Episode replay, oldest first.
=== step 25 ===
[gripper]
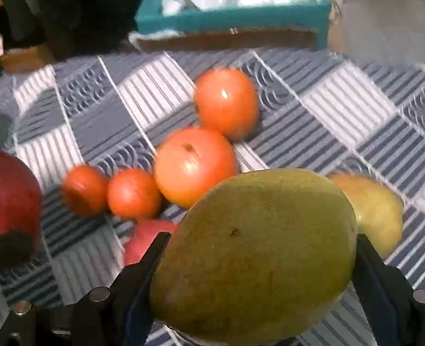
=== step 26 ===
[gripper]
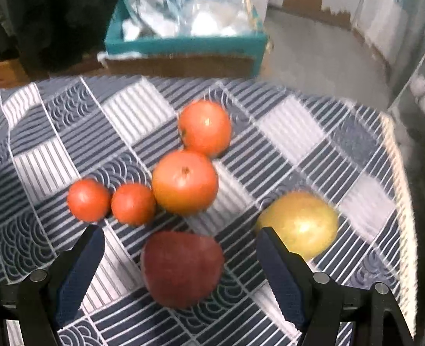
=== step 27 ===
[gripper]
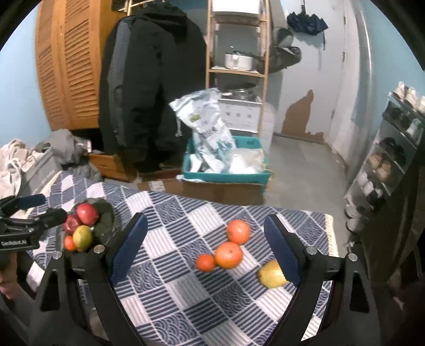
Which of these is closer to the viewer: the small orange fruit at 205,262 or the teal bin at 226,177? small orange fruit
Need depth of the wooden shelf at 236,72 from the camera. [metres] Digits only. 0.682
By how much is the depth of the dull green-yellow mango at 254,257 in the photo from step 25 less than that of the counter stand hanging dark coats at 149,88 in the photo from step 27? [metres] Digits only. 0.500
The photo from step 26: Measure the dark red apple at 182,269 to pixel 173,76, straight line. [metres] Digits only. 0.448
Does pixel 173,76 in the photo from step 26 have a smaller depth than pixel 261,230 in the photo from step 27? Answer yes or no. No.
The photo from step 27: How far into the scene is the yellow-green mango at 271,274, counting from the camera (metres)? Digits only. 0.282
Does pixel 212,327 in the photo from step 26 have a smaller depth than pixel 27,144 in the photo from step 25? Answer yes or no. Yes.
